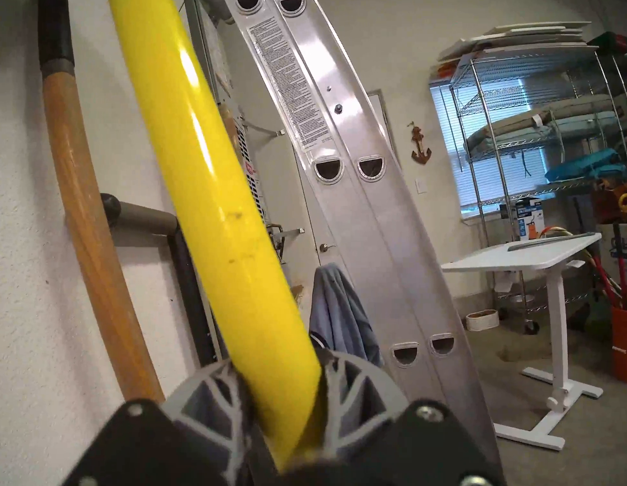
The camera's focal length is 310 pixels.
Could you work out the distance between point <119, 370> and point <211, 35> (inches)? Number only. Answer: 63.2
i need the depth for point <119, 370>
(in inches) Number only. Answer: 9.4
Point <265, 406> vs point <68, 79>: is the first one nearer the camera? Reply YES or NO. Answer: YES
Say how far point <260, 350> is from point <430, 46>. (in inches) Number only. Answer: 134.7
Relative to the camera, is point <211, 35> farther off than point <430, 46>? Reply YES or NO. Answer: NO
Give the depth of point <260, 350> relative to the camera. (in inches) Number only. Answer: 3.6
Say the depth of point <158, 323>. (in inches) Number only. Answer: 16.5
